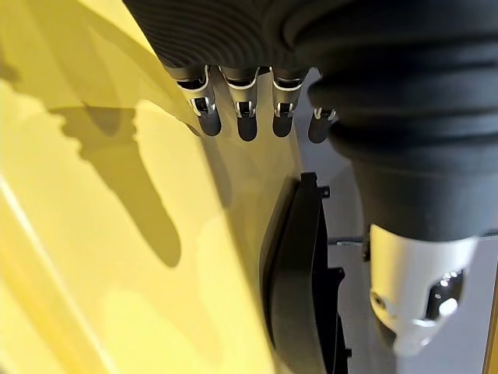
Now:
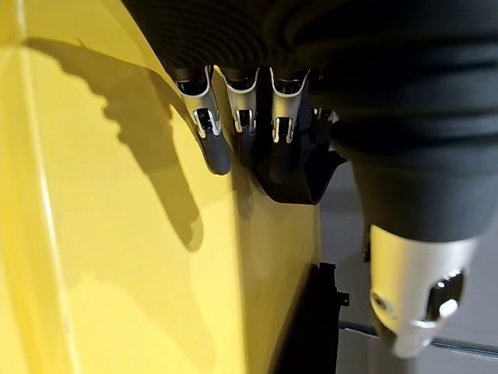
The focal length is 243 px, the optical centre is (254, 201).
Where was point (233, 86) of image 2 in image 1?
on the gripper
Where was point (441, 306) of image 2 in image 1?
on the gripper
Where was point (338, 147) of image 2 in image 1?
on the gripper
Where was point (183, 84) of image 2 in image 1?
on the gripper
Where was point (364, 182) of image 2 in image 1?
on the gripper
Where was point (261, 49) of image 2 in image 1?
on the gripper
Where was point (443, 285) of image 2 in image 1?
on the gripper
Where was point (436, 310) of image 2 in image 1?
on the gripper
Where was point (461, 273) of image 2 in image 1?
on the gripper
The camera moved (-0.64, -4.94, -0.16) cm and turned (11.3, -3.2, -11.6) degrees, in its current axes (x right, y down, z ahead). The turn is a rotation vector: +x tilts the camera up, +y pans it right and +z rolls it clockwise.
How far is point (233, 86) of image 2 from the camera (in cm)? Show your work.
Same point in image 1: it moves with the camera, so can't triangulate
Depth by eye: about 13.5 cm
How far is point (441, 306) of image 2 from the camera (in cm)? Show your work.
Same point in image 1: it moves with the camera, so can't triangulate
Depth by eye: about 6.7 cm
